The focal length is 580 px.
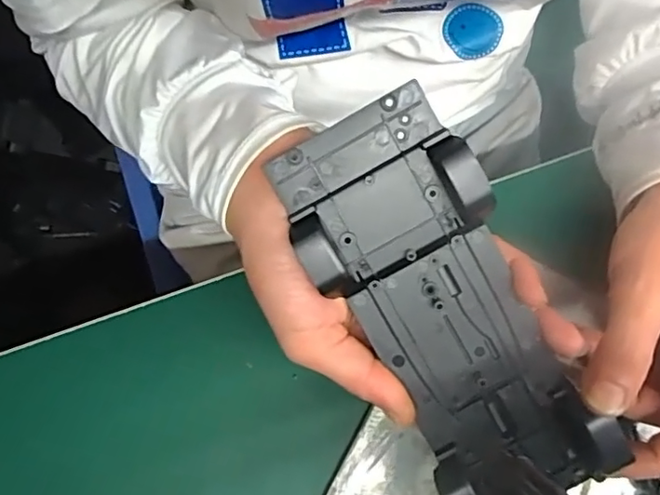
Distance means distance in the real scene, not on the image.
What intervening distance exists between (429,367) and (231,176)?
0.12 m

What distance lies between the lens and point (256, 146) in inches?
10.13

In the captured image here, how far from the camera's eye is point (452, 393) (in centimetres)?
26.1

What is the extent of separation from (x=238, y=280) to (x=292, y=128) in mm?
99

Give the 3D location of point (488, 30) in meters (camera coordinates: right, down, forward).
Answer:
(0.102, -0.140, 0.373)

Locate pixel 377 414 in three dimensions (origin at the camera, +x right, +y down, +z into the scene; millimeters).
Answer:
(25, 86, 300)

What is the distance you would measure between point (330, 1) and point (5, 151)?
2.353 feet

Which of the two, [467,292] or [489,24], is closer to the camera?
[467,292]

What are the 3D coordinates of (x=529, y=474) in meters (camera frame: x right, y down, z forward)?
(0.073, 0.083, 0.213)

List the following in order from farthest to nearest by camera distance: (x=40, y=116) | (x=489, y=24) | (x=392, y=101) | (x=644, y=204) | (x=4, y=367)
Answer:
1. (x=40, y=116)
2. (x=489, y=24)
3. (x=4, y=367)
4. (x=644, y=204)
5. (x=392, y=101)

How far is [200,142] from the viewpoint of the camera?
272 millimetres

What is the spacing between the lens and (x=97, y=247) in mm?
861

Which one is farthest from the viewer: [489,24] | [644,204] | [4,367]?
[489,24]

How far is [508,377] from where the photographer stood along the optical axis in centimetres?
25.9

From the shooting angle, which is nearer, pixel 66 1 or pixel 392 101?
pixel 392 101

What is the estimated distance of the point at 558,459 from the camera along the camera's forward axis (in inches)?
10.38

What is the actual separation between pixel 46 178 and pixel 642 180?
2.750 ft

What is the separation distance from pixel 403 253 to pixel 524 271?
0.171 feet

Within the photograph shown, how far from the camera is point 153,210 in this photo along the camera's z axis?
0.66 meters

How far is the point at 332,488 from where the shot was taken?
291 millimetres

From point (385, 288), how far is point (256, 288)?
55 mm

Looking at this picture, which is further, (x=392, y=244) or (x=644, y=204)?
(x=644, y=204)

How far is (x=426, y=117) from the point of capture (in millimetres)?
234
